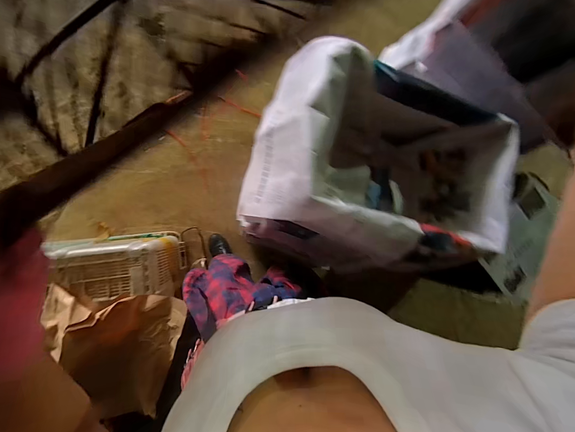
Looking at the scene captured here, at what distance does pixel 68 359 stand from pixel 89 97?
88.7cm

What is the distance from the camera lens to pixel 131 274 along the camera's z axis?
101.5 centimetres

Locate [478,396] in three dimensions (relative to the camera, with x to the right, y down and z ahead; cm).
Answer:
(11.5, 10.8, 16.3)

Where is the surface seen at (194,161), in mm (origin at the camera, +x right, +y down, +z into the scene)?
(-517, -306, 1502)

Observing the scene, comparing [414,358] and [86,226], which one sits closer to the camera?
[414,358]

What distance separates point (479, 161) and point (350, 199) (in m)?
0.31

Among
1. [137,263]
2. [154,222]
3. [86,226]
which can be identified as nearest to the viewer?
[137,263]

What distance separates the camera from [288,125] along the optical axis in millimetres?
512

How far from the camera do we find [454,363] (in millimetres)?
183

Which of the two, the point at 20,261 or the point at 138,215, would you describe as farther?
the point at 138,215

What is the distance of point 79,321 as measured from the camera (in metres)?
0.84

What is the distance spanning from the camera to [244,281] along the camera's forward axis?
2.394 ft

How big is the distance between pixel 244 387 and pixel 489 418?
0.545ft

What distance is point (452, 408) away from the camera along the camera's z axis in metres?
0.17

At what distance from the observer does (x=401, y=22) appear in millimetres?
1860

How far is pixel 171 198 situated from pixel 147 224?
0.19 meters

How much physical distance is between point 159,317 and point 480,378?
1045mm

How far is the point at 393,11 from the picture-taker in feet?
6.11

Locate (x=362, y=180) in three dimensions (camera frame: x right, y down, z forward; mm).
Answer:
(195, -92, 697)

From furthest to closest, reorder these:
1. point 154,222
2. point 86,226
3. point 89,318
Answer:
point 154,222
point 86,226
point 89,318

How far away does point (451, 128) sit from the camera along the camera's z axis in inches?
26.60

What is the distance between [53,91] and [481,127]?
0.80 metres
